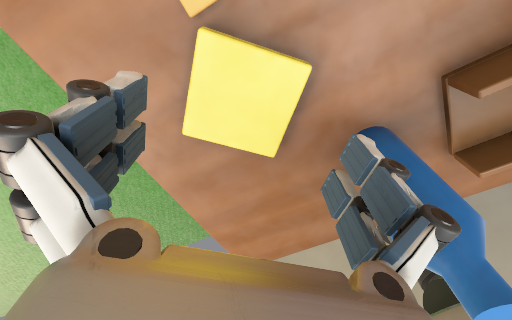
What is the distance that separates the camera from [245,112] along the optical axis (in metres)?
0.204

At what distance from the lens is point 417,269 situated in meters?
0.074

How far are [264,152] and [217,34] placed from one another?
10.6 centimetres

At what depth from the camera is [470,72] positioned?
0.187 meters

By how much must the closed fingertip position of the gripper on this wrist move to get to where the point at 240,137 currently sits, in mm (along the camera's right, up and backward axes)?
(-9, 9, -69)

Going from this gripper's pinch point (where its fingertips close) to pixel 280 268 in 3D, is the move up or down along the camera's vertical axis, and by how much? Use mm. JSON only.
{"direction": "down", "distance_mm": 38}

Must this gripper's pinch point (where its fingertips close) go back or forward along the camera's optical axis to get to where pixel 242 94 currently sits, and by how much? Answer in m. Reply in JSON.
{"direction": "forward", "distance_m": 0.047}

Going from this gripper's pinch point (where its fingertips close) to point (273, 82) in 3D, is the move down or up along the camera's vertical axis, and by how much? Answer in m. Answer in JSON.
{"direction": "up", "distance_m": 0.050}

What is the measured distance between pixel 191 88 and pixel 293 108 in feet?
0.281

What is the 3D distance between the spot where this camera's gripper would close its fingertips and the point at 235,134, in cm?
7.0

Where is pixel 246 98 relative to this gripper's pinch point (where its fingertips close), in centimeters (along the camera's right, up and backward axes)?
(-0.2, 3.9, -4.9)

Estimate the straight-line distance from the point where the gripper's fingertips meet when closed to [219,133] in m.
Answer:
0.073

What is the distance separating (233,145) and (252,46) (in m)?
0.086

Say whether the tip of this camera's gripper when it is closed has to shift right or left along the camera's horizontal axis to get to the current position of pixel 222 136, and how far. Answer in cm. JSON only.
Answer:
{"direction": "left", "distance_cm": 2.5}

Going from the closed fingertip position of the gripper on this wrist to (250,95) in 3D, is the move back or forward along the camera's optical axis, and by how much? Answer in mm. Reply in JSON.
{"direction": "forward", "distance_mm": 48}

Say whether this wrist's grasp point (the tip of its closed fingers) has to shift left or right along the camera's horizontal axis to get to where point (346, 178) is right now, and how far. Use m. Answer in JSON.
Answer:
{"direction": "right", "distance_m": 0.063}

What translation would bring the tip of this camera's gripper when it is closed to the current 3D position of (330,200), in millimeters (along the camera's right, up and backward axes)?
(53, -38, -5)

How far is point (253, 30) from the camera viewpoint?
7.19 inches

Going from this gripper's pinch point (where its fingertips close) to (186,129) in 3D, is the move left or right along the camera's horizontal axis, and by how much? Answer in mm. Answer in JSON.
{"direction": "left", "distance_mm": 56}

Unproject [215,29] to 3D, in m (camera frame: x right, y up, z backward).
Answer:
(-0.031, 0.099, -0.182)
